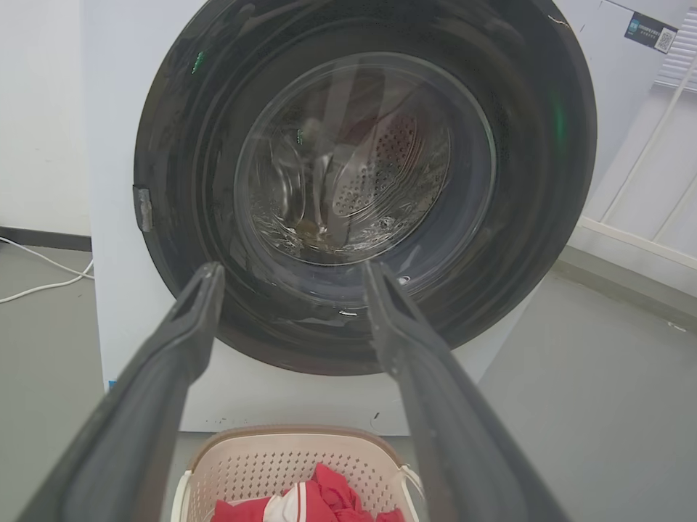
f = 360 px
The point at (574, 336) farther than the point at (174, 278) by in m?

How much farther the point at (574, 336) is than the point at (174, 278) from the camera: 0.875 metres.

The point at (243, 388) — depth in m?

From the viewpoint of this photo, the point at (243, 388) is 0.568 metres away.

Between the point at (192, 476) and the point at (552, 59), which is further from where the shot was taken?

For the point at (552, 59) versus the point at (192, 476), the deeper object is the point at (192, 476).

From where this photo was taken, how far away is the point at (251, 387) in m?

The distance between the lens and the point at (251, 387) is 0.571 metres.

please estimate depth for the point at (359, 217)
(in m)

Relative to the camera, the point at (359, 217) sits at a depth of 0.496 metres.

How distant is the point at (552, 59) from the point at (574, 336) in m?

The vector from the point at (574, 336) to the point at (552, 59) has a length of 1.153 metres.

